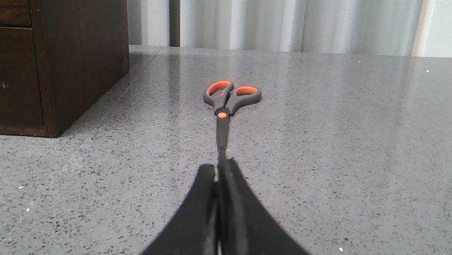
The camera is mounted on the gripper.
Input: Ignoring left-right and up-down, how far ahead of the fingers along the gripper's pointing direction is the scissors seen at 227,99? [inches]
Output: Estimated 14.1 in.
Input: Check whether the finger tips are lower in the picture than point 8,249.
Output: No.
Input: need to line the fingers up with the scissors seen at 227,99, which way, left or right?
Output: Right, that's it.
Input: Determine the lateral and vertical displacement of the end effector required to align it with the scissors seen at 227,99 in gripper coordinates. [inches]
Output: Go 0.5 in to the right and 4.5 in down.
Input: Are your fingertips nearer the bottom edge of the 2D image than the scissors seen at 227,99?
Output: Yes.
